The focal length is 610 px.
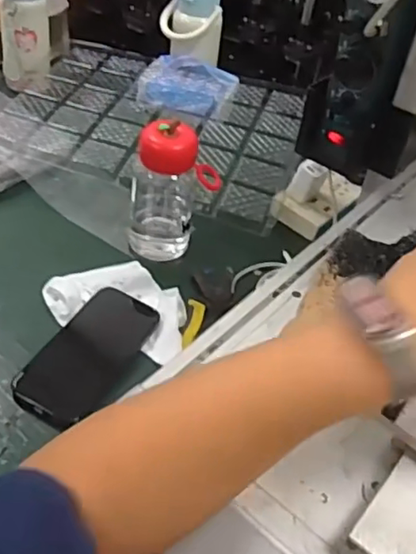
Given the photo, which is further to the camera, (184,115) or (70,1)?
(70,1)

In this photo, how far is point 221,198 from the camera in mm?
782

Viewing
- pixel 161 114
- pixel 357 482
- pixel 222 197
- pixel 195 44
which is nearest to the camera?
pixel 357 482

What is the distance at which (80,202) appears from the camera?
2.638 feet

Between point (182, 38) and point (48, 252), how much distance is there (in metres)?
0.473

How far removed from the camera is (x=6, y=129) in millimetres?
834

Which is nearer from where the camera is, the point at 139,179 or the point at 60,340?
the point at 60,340

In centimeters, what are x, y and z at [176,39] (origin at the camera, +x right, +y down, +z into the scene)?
(-5.3, -40.1, 100.4)

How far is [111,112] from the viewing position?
875 mm

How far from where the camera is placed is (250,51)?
110.3 centimetres

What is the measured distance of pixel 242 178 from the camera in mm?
820

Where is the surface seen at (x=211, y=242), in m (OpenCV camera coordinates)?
(0.005, -0.046, 0.796)

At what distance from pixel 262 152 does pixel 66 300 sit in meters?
0.360

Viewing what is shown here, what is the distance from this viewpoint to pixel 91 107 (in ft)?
2.886

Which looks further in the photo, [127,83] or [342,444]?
[127,83]

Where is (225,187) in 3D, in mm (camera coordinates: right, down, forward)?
(23, -118, 793)

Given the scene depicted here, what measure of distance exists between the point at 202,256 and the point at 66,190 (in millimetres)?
206

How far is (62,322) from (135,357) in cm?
9.1

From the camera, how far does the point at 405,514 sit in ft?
1.205

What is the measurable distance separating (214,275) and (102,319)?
0.539ft

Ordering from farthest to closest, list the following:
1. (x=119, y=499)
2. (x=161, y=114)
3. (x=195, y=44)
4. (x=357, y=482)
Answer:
(x=195, y=44) > (x=161, y=114) > (x=357, y=482) > (x=119, y=499)

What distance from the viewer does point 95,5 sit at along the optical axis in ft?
3.534

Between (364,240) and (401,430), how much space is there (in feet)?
0.746
